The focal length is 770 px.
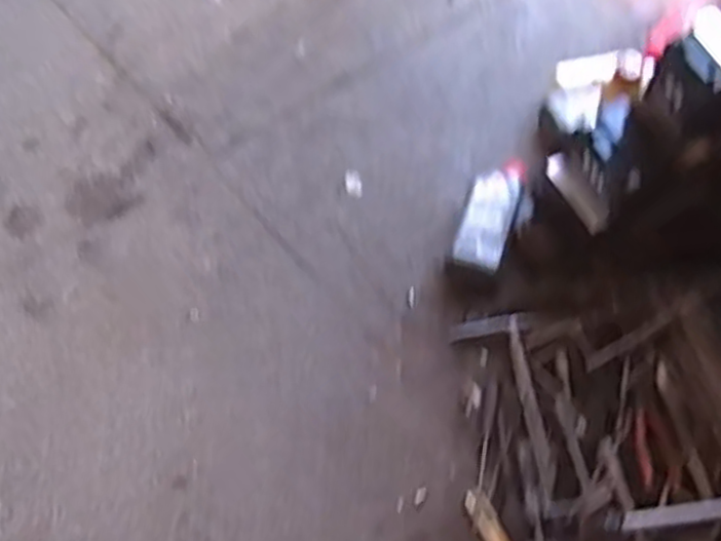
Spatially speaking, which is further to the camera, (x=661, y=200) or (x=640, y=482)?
(x=661, y=200)

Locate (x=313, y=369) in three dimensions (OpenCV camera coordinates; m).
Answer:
(-0.072, 0.151, 1.177)

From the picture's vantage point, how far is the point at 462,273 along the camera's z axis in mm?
1272

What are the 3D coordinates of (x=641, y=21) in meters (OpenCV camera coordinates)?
(0.586, -0.521, 1.652)

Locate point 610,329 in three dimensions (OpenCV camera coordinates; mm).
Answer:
(389, 92, 1218)

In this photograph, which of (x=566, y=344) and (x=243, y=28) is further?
(x=243, y=28)

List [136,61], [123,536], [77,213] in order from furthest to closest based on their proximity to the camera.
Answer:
[136,61], [77,213], [123,536]

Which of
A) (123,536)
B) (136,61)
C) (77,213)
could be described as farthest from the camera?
(136,61)

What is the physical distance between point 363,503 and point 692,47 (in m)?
0.76

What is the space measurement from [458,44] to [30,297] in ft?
3.17

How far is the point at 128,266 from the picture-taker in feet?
4.16

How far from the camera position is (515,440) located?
3.807 feet

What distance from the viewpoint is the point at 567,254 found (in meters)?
1.26

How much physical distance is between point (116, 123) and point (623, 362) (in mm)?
990

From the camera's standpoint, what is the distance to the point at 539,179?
54.01 inches

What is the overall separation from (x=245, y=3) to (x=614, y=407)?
43.25 inches

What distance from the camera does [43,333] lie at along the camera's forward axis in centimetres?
120.5

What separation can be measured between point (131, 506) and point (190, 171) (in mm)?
605

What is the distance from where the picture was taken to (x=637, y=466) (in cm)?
107.8

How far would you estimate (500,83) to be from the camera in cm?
155.6

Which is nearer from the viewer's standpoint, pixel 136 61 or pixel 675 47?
pixel 675 47

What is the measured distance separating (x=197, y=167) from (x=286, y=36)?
376 mm

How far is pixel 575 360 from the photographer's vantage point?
120.6cm
